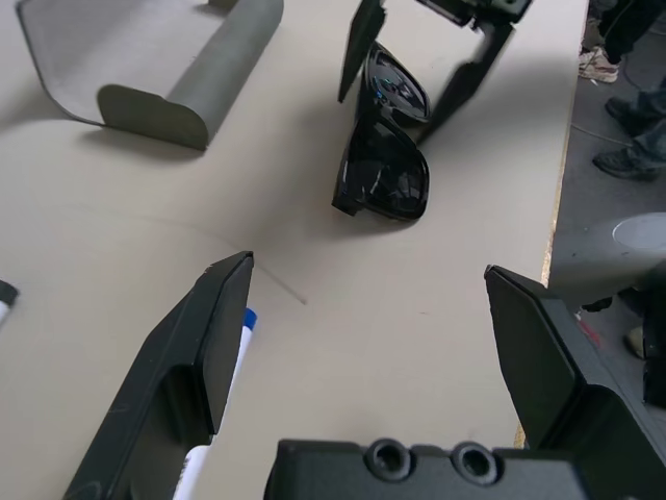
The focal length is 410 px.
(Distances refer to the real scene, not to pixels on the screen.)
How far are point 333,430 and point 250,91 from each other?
0.207 metres

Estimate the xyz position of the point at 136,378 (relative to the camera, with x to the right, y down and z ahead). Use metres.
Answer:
(-0.038, 0.024, 0.078)

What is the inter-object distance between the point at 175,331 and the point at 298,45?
0.892ft

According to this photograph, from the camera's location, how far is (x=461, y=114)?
288 mm

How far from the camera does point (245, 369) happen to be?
16.0cm

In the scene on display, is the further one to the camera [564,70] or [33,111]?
[564,70]

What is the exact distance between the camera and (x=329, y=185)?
22.5 cm

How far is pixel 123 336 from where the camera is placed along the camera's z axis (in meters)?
0.159

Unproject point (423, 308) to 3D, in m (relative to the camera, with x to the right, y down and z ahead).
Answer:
(0.042, 0.026, 0.191)

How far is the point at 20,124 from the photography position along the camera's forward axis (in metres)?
0.210

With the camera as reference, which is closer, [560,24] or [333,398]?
[333,398]

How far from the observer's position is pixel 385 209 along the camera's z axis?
0.212 meters

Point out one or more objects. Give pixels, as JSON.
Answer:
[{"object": "grey glasses case", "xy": [157, 63]}]

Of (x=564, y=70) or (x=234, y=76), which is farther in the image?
(x=564, y=70)

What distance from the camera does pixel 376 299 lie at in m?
0.189

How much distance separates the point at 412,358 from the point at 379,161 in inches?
4.20

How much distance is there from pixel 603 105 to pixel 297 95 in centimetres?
208.5

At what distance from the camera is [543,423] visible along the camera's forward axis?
87 millimetres
